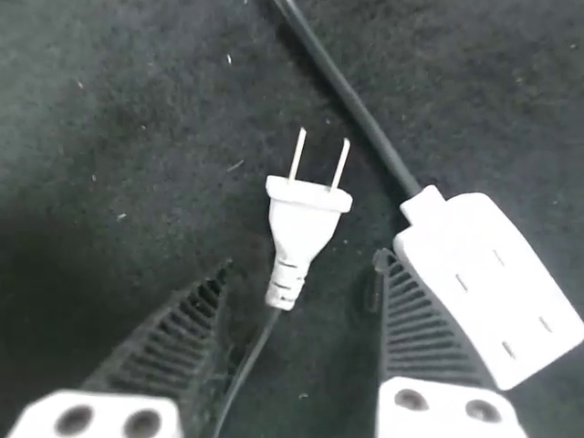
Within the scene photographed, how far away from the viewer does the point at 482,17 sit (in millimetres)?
126

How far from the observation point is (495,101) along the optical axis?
127 millimetres

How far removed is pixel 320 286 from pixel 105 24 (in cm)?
10.2

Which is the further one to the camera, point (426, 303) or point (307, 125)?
point (307, 125)

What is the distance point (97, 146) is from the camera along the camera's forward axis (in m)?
0.12

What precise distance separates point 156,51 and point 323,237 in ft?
0.24

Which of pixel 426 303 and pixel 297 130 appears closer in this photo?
pixel 426 303

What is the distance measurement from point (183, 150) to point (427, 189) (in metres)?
0.07

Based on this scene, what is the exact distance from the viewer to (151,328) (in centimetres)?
9.3

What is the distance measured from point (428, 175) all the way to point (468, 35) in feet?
0.14

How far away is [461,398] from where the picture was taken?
0.08 metres

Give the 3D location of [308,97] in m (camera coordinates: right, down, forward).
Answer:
(0.007, -0.035, 0.126)

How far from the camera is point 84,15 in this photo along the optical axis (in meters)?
0.12

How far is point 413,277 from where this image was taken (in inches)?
4.42

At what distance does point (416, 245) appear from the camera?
0.367ft

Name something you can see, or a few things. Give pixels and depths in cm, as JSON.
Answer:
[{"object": "white outlet block", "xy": [492, 265], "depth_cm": 11.0}, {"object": "white two-prong plug", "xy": [305, 214], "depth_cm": 11.4}]

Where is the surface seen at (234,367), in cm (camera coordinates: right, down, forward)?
(-1.6, 4.7, 12.7)
